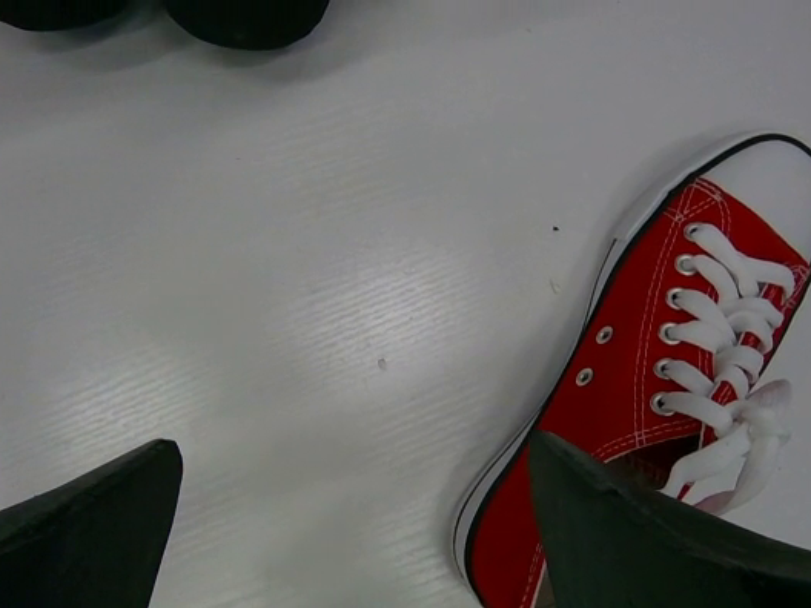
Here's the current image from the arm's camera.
<question>If this photo were flipped left-to-right, would the black shoe at (235, 23) appear to the right or left of the red shoe at (705, 275)? Return JSON.</question>
<answer>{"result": "right"}</answer>
<question>If the goal is to get the black shoe at (235, 23) farther from the photo's vertical midline, should I tap its left or right side? Return JSON.</question>
<answer>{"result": "right"}</answer>
<question>Nudging the red shoe at (705, 275) sideways with fingers on its right side in the camera's view: toward the gripper or away from the gripper? Return JSON.</question>
<answer>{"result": "toward the gripper"}</answer>
